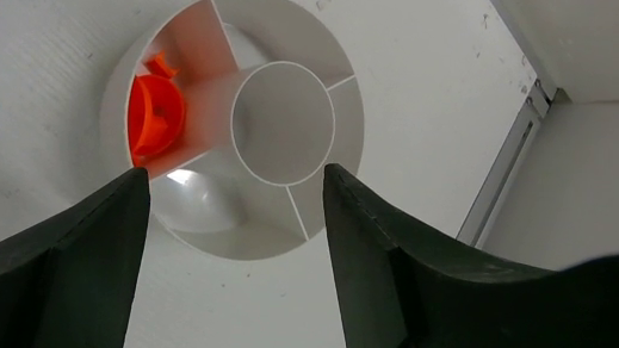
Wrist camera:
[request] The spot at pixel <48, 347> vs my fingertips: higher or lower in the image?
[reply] lower
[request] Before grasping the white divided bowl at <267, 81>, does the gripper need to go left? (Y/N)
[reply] N
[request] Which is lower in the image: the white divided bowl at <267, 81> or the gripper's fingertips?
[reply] the gripper's fingertips
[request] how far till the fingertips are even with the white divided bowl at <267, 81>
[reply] about 9.7 cm
